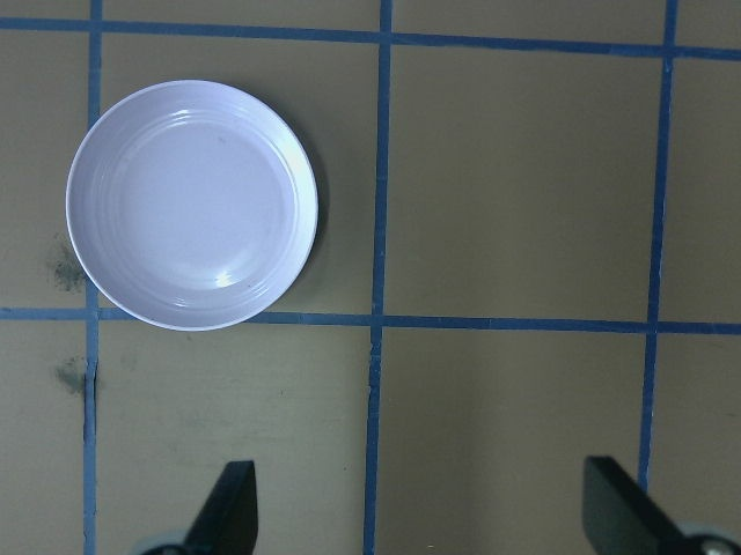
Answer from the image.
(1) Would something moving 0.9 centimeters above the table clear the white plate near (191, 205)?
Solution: Nope.
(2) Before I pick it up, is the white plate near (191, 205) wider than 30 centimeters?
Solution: Nope.
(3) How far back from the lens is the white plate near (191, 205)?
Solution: 45.0 centimeters.
